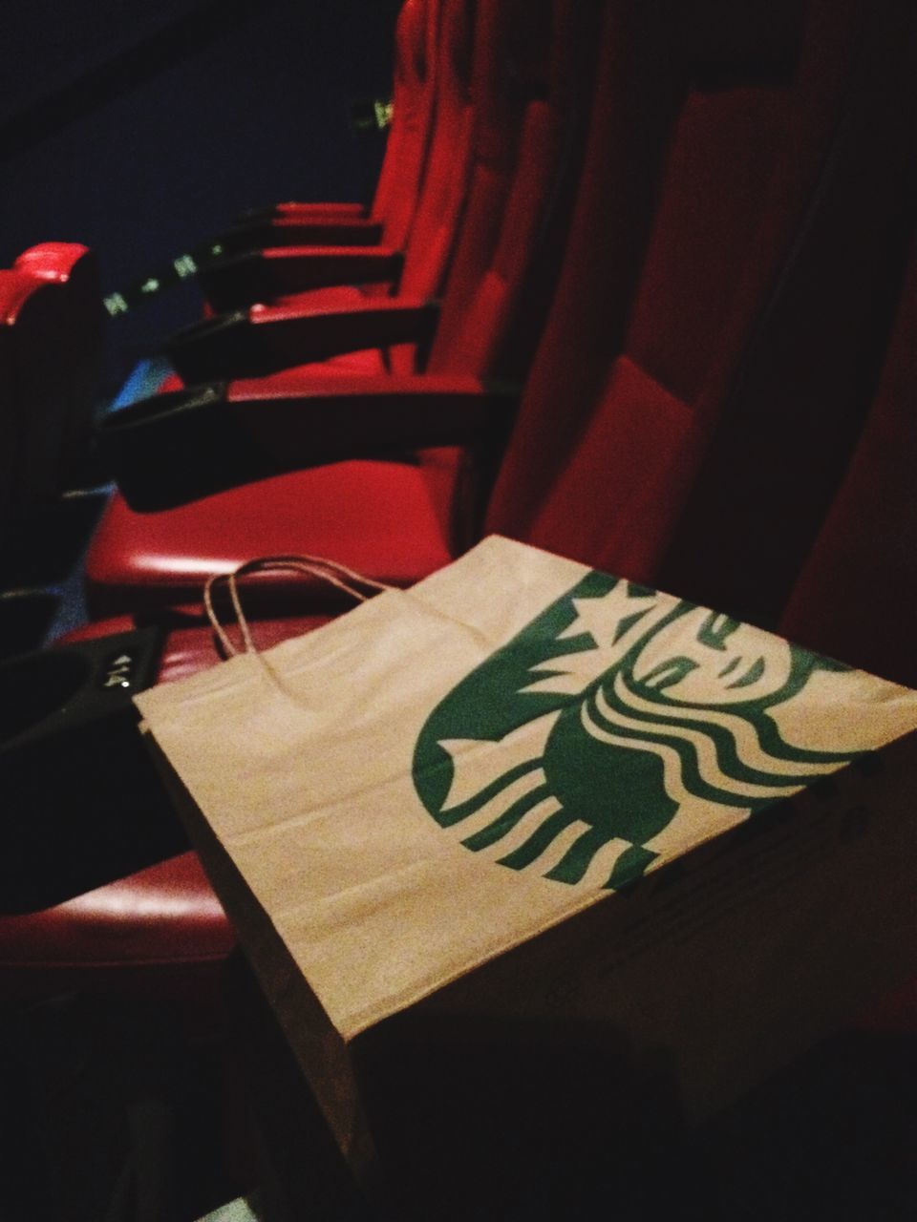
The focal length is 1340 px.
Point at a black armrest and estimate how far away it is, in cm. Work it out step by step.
Pixel: (288, 431)
Edge pixels: (101, 456), (516, 397)
Size in pixels = sqrt((516 - 101)**2 + (456 - 397)**2) = 419 px
True size ~ 44.7 cm
Distance from the camera = focal length * true size / size in pixels = 1340 * 44.7 / 419 = 143.0 cm
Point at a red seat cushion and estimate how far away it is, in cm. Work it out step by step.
Pixel: (273, 524)
Edge pixels: (87, 566), (441, 510)
Size in pixels = sqrt((441 - 87)**2 + (566 - 510)**2) = 358 px
True size ~ 42.3 cm
Distance from the camera = focal length * true size / size in pixels = 1340 * 42.3 / 358 = 158.3 cm
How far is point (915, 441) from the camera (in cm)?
94.2
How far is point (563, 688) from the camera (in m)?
0.904
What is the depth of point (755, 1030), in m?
0.832
